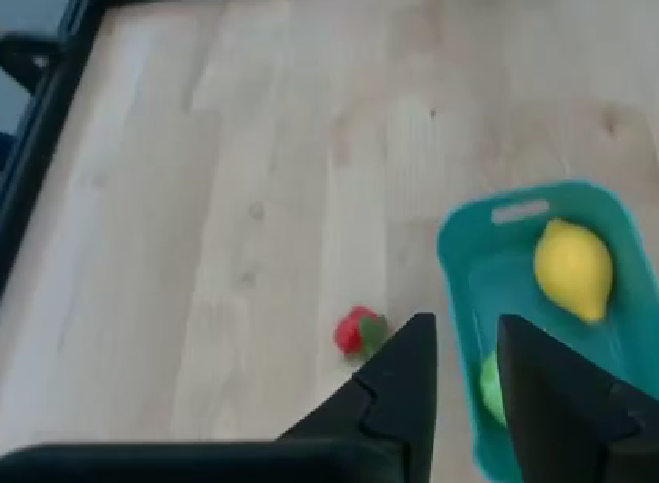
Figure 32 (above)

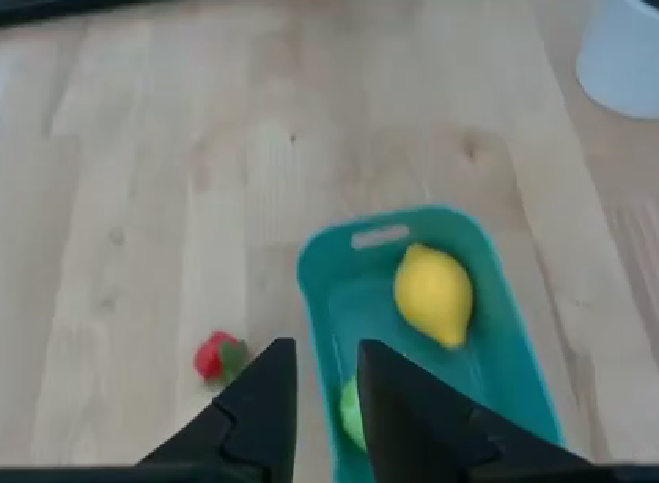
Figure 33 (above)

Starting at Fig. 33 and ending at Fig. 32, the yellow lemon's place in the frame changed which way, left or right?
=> Right
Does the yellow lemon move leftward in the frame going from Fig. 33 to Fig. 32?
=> No
